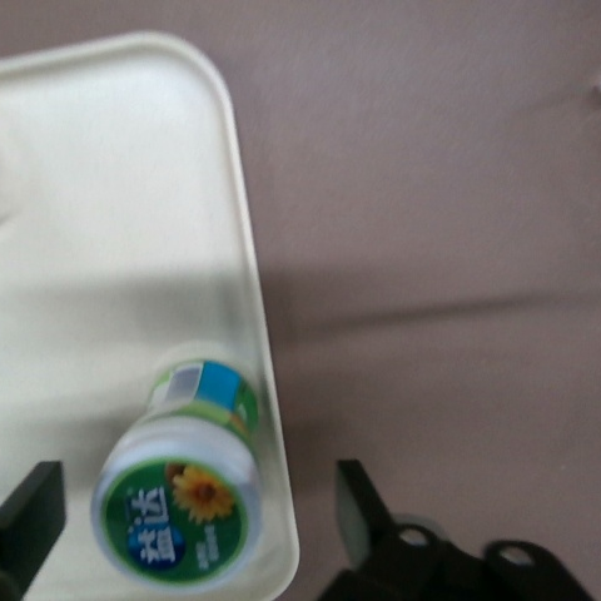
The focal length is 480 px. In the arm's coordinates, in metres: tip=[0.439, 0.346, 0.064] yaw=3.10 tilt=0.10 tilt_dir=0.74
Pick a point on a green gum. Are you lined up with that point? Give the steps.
Green gum: at (184, 495)
Spot straight below the gripper: (204, 466)
Offset right in the picture ~ -0.005 m
Offset up in the picture ~ -0.004 m
Picture right, in the arm's axes = (cos(yaw), sin(yaw)) = (cos(3.10), sin(3.10)) = (-0.999, 0.042)
Picture up, in the arm's axes = (-sin(yaw), cos(yaw)) = (-0.042, -0.999)
Move = offset right * picture right + offset up * picture up = -0.005 * (-0.999, 0.042) + (-0.004) * (-0.042, -0.999) = (0.005, 0.004) m
Goal = tip + move = (0.439, 0.346) + (0.005, 0.004) = (0.444, 0.350) m
Distance to move = sqrt(0.005**2 + 0.004**2) = 0.006 m
Lined up (within 0.02 m)? 0.006 < 0.02, so yes
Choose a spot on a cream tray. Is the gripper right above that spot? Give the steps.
Cream tray: at (79, 251)
Spot straight below the gripper: (204, 466)
Offset right in the picture ~ -0.065 m
Offset up in the picture ~ 0.063 m
Picture right, in the arm's axes = (cos(yaw), sin(yaw)) = (cos(3.10), sin(3.10)) = (-0.999, 0.042)
Picture up, in the arm's axes = (-sin(yaw), cos(yaw)) = (-0.042, -0.999)
Move = offset right * picture right + offset up * picture up = -0.065 * (-0.999, 0.042) + 0.063 * (-0.042, -0.999) = (0.062, -0.066) m
Goal = tip + move = (0.439, 0.346) + (0.062, -0.066) = (0.501, 0.280) m
Distance to move = sqrt(0.062**2 + (-0.066)**2) = 0.091 m
Lined up (within 0.02 m)? 0.091 >= 0.02, so no
